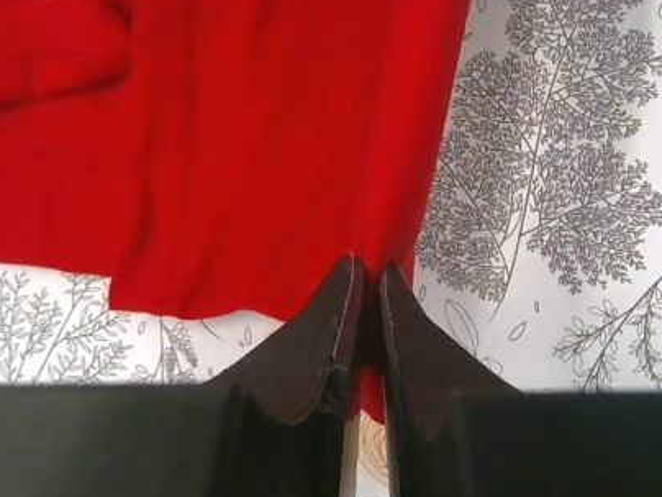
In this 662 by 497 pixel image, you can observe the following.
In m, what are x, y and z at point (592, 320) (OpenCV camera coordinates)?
(0.093, 0.026, 0.224)

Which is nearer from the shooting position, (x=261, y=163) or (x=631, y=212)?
(x=631, y=212)

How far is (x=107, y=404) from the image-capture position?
3.5 centimetres

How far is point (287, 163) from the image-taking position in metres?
0.243

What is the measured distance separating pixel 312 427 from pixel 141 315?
0.220 metres

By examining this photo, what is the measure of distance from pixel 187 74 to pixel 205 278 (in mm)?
80

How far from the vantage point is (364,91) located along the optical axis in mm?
233

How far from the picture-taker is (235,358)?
0.266 m

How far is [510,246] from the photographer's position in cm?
23.0

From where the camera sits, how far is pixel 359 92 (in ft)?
0.767

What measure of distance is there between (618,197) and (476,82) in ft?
0.214

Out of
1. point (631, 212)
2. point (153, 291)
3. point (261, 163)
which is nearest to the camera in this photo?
point (631, 212)

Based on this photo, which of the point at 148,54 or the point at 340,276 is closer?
the point at 340,276

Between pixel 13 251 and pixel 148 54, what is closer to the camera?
pixel 148 54

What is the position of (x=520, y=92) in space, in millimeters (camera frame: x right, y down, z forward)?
(69, -56, 226)

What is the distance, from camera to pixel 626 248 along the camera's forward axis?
21.8 cm

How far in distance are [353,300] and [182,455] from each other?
83 mm

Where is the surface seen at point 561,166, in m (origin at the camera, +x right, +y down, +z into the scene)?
(0.082, -0.029, 0.223)

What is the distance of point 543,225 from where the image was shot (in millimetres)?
226

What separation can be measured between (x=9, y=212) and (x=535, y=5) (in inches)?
9.03

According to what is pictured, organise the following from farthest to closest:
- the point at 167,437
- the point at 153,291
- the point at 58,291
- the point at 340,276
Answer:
the point at 58,291 → the point at 153,291 → the point at 340,276 → the point at 167,437

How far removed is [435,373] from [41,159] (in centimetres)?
23.7

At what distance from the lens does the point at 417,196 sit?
0.479 ft
